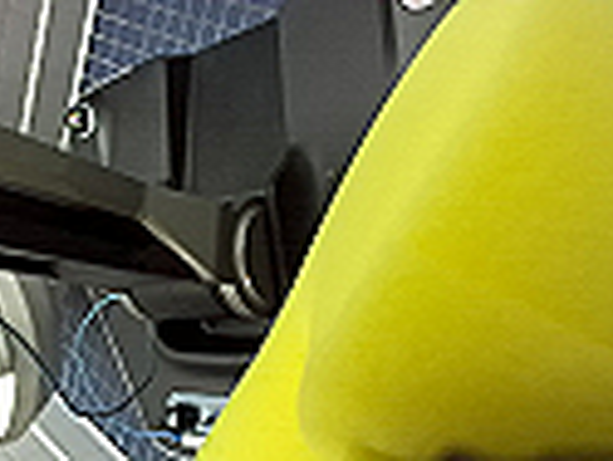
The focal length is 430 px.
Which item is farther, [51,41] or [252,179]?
[51,41]

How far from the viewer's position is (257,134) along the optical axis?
0.559 meters

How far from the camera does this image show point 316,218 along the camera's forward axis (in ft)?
1.520

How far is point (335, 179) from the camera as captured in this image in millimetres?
456

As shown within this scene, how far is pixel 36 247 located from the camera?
333 mm

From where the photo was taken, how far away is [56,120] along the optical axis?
3.782 feet

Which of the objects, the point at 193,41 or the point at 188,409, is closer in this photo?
the point at 188,409

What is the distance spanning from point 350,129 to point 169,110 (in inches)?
11.42

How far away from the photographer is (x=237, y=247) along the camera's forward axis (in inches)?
16.19

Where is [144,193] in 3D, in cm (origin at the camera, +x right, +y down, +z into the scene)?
(-13.7, -3.1, 37.0)

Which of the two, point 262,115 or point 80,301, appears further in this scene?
point 80,301

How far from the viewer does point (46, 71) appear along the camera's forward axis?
1087 mm

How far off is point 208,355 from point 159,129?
0.319m

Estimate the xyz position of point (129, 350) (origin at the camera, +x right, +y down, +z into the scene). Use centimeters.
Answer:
(-24.7, 16.9, 60.8)

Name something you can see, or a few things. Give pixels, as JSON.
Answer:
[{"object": "bright yellow sponge block", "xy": [536, 247]}]

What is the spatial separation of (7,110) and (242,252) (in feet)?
3.192

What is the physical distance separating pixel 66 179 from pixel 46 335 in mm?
441

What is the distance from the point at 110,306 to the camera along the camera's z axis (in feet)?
2.090
